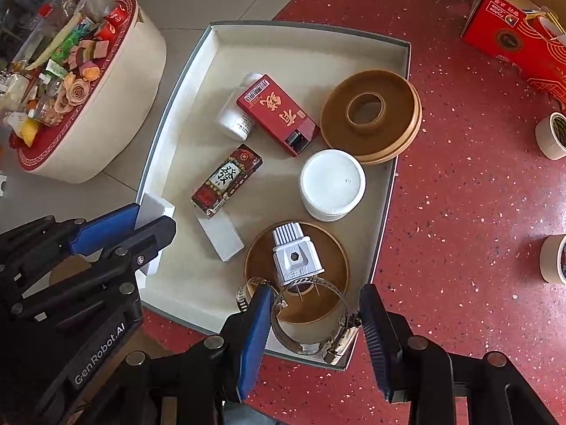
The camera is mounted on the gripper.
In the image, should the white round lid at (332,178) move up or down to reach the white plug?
down
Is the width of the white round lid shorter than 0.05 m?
Yes
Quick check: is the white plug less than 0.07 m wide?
Yes
